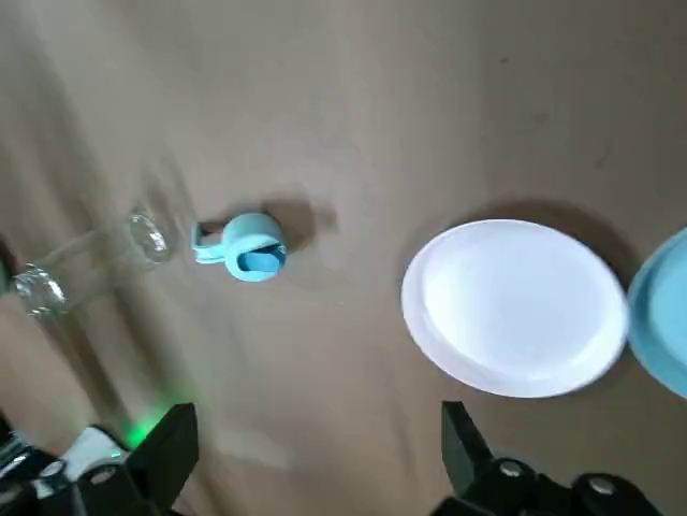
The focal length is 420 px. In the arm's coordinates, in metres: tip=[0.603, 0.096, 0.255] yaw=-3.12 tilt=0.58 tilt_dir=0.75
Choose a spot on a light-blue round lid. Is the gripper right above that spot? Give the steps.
Light-blue round lid: at (657, 295)
Spot straight below the gripper: (463, 199)
Gap right in the image ≈ 0.154 m
Gap up in the image ≈ -0.052 m
Image right, in the arm's axes = (cos(yaw), sin(yaw)) = (cos(-3.12), sin(-3.12)) = (-1.000, -0.022)
Image up, in the arm's axes = (-sin(yaw), cos(yaw)) = (0.022, -1.000)
Move = gap right × image right + gap up × image up = 0.154 × (-1.000, -0.022) + (-0.052) × (0.022, -1.000) = (-0.155, 0.049) m
Target = tip + move = (0.603, 0.096) + (-0.155, 0.049) = (0.448, 0.145) m
Length of the move = √((-0.155)² + 0.049²) = 0.163 m
Lined up (within 0.02 m)? 0.163 ≥ 0.02, so no
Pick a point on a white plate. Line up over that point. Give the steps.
White plate: at (511, 305)
Spot straight below the gripper: (463, 199)
Gap right in the image ≈ 0.054 m
Gap up in the image ≈ -0.092 m
Image right, in the arm's axes = (cos(yaw), sin(yaw)) = (cos(-3.12), sin(-3.12)) = (-1.000, -0.022)
Image up, in the arm's axes = (-sin(yaw), cos(yaw)) = (0.022, -1.000)
Move = gap right × image right + gap up × image up = 0.054 × (-1.000, -0.022) + (-0.092) × (0.022, -1.000) = (-0.056, 0.091) m
Target = tip + move = (0.603, 0.096) + (-0.056, 0.091) = (0.547, 0.187) m
Length of the move = √((-0.056)² + 0.091²) = 0.107 m
Lined up to begin with (within 0.02 m)? 0.107 ≥ 0.02, so no
